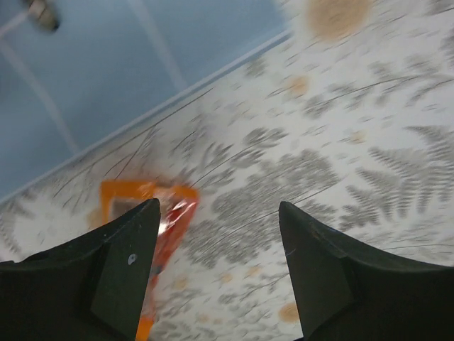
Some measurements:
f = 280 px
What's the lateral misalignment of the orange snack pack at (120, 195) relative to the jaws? 0.071 meters to the left
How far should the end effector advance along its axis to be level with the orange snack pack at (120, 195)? 0.032 meters
